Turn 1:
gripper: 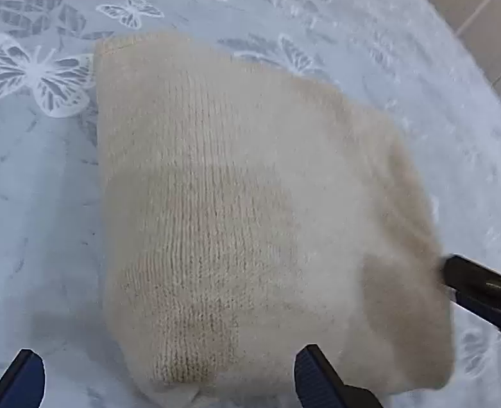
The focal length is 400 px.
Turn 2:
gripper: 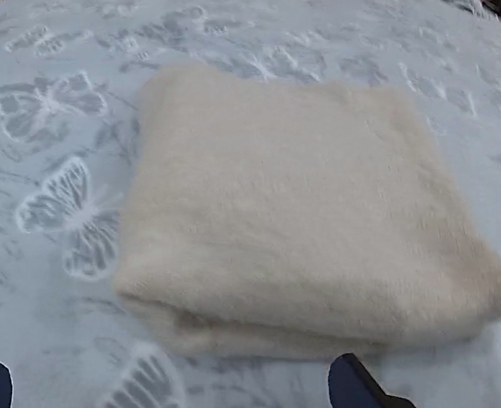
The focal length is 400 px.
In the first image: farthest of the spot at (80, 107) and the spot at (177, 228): the spot at (80, 107)
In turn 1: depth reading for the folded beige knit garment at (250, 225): 0.19 m
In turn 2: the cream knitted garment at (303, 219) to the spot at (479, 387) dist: 0.18 m
